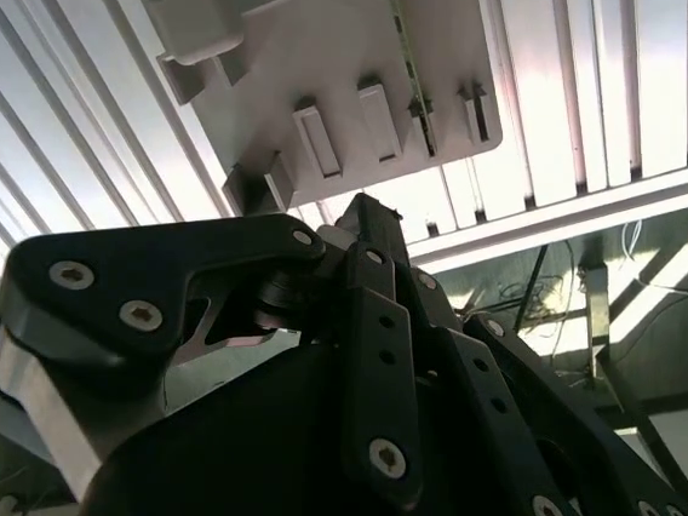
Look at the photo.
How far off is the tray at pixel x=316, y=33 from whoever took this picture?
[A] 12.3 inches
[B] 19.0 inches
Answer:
A
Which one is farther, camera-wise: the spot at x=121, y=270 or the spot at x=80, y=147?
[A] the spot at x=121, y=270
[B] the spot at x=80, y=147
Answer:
B
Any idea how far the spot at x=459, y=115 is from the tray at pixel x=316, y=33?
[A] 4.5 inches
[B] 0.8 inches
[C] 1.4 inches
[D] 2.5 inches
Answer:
A
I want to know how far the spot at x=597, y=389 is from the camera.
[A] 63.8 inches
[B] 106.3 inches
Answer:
A
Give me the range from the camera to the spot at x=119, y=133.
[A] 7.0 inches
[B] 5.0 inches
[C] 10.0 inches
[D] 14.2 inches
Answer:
D
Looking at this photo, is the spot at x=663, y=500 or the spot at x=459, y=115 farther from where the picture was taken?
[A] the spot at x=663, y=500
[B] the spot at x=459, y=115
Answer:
B
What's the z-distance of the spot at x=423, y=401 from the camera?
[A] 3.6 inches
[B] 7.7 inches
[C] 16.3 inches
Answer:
A
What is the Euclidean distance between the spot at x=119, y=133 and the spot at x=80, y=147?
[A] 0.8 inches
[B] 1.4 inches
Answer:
B
